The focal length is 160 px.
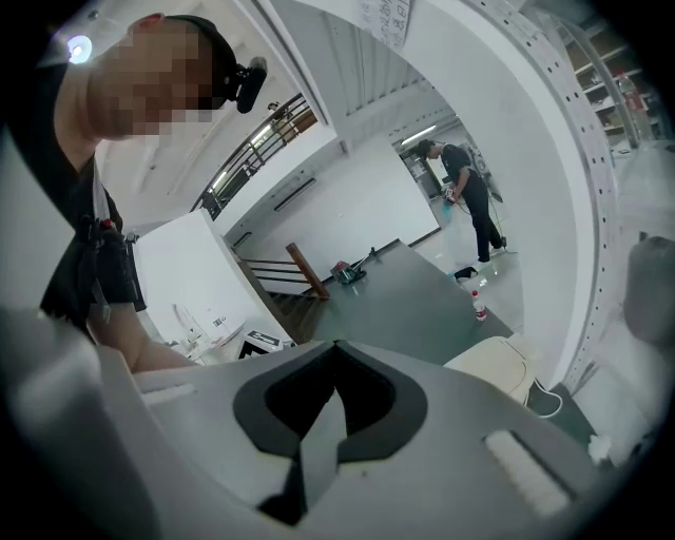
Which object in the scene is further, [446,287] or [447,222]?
[447,222]

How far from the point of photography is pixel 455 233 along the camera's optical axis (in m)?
2.99

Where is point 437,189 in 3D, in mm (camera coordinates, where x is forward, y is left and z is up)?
(5307, -3850, 2914)

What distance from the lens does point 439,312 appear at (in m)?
1.10

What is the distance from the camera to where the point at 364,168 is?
3417 mm

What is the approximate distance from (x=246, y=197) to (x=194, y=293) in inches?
83.73

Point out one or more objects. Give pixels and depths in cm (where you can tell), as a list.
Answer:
- standing person (469,195)
- small bottle (480,307): 76.5 cm
- bin (496,368)

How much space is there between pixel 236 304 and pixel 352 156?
12.462ft

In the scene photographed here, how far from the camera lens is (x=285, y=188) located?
339.7 centimetres

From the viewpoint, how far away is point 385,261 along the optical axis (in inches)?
121.45

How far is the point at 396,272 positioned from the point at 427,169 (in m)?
5.33

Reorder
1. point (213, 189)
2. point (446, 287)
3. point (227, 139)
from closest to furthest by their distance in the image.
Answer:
point (446, 287)
point (213, 189)
point (227, 139)

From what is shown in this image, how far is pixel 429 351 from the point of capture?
860mm

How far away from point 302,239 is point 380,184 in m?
2.37

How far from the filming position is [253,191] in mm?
2744

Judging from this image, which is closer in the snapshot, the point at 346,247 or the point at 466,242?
the point at 466,242

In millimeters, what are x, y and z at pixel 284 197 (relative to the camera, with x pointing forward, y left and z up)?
(3692, 1340, 1651)

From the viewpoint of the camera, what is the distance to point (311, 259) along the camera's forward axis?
4.14 metres
